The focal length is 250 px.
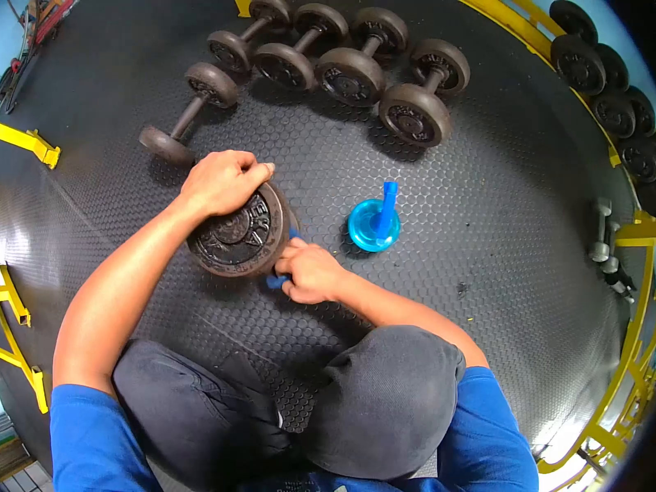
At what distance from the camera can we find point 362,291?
359mm

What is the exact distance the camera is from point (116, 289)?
0.161 metres

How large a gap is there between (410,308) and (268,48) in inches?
21.73

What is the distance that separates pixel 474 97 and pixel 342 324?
2.240ft

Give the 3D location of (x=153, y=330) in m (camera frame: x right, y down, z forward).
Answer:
(-0.439, 0.223, 0.506)

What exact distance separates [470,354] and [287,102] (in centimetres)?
61.1

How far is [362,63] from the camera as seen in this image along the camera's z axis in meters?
0.373

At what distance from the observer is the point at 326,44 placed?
483 mm

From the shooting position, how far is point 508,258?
0.517 m

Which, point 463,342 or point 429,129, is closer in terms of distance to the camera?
point 463,342

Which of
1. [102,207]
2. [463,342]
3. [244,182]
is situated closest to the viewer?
[244,182]

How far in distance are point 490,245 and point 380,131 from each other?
37.1cm

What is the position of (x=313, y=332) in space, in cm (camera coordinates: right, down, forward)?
(-2.7, 18.0, 50.9)

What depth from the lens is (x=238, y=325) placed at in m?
0.510

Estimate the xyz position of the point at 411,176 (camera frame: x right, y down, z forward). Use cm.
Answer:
(18.5, -14.7, 51.6)

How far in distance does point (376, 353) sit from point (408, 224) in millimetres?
367

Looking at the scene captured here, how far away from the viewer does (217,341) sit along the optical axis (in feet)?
1.674

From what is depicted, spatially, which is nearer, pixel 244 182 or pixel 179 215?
pixel 179 215

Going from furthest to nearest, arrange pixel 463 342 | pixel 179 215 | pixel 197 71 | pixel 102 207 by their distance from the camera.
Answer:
1. pixel 102 207
2. pixel 197 71
3. pixel 463 342
4. pixel 179 215

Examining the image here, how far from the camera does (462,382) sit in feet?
0.769

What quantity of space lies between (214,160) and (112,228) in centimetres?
52.4

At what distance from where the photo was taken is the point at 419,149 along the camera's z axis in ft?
1.696
